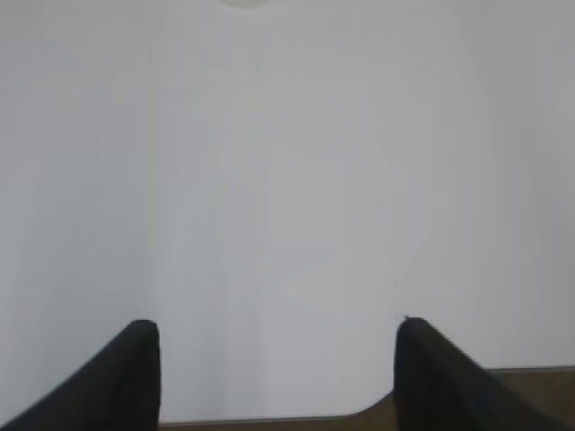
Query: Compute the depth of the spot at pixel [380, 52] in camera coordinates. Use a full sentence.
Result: The spot at pixel [380, 52] lies at roughly 18.8 in from the camera.
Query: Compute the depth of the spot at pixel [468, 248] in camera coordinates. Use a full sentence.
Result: The spot at pixel [468, 248] lies at roughly 15.5 in from the camera.
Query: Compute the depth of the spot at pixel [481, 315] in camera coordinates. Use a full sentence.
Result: The spot at pixel [481, 315] lies at roughly 14.6 in from the camera.
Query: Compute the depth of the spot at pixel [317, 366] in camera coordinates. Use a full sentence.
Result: The spot at pixel [317, 366] lies at roughly 13.5 in from the camera.
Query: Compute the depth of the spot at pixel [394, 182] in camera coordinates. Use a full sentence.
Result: The spot at pixel [394, 182] lies at roughly 16.3 in from the camera.
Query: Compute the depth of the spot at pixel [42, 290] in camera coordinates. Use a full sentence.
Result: The spot at pixel [42, 290] lies at roughly 13.7 in from the camera.
